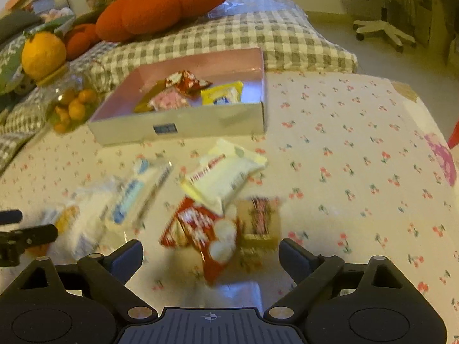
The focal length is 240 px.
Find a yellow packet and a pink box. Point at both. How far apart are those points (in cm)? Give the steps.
Yellow packet: at (227, 93), depth ≈ 32.0 cm
Pink box: at (114, 123), depth ≈ 31.1 cm
Gap across the image ≈ 16.3 cm
Depth gap = 32.0 − 31.1 = 0.9 cm
Distance = √(gap across the image² + depth gap²) = √(16.3² + 0.9²) = 16.3 cm
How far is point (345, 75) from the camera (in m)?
0.349
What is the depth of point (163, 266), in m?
0.201
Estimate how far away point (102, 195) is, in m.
0.254
